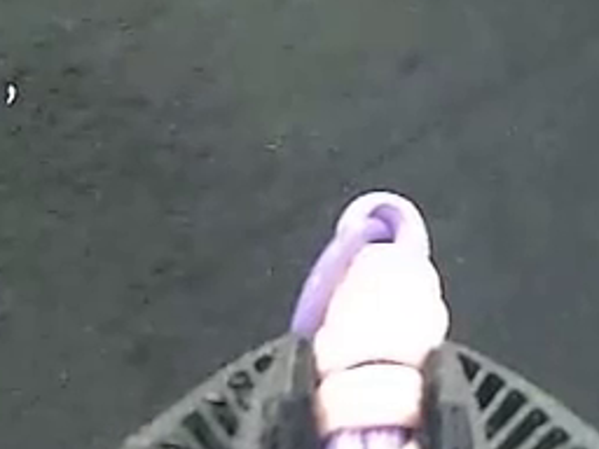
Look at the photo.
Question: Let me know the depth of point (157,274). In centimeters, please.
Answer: 34.5 cm.

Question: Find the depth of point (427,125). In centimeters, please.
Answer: 37.5 cm.

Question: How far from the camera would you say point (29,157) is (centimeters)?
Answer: 35.8 cm.

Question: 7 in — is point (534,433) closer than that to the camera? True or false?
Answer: True.

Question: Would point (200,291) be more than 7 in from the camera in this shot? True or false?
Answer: True.

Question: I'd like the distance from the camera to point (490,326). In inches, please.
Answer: 13.6 in.

